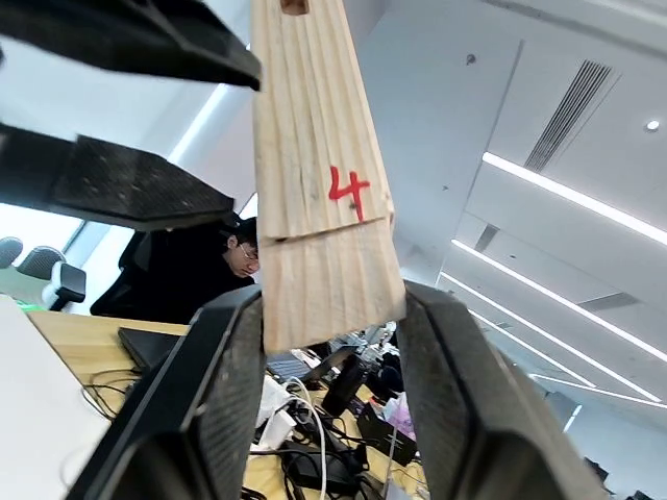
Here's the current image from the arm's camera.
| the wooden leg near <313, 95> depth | 113 millimeters |
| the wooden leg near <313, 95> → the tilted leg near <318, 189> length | 38 millimeters |
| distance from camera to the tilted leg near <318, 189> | 101 millimeters |
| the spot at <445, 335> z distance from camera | 65 millimeters |
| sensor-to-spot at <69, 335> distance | 606 millimeters |
